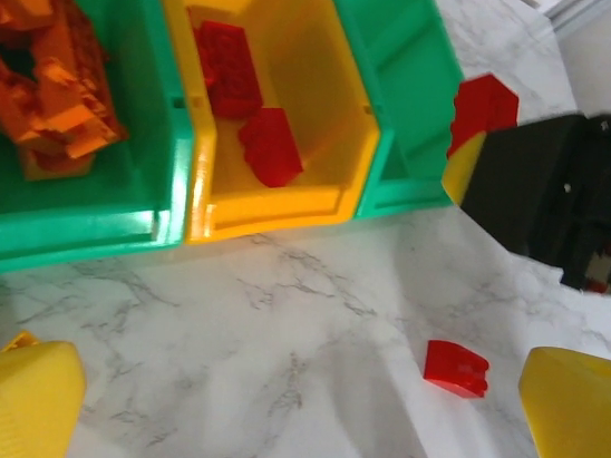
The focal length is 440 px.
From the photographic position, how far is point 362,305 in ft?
1.066

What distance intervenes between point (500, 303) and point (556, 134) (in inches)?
10.98

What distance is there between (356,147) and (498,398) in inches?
10.07

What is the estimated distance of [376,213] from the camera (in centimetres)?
31.5

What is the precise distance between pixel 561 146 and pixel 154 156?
18.5cm

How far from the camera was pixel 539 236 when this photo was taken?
175 millimetres

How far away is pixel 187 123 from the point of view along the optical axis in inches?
7.98

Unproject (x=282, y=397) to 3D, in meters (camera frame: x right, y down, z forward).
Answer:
(-0.014, 0.104, 0.269)

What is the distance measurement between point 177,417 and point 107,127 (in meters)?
0.157

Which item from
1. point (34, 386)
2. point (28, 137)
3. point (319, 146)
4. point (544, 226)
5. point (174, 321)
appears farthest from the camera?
point (319, 146)

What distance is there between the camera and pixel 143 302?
9.55 inches

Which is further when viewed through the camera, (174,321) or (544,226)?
(174,321)

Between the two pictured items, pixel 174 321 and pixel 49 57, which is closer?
pixel 49 57

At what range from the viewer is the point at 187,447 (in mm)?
231

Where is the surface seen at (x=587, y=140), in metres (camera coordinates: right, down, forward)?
(0.109, -0.034, 0.170)

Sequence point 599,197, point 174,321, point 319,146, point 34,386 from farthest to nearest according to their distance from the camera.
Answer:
point 319,146
point 174,321
point 599,197
point 34,386

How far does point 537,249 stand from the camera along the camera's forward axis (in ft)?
0.577

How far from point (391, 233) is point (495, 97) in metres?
0.158

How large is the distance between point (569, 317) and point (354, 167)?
0.343m

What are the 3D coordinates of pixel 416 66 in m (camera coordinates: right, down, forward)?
(0.096, -0.140, 0.377)

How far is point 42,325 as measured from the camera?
0.700ft

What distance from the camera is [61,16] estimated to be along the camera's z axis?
8.73 inches
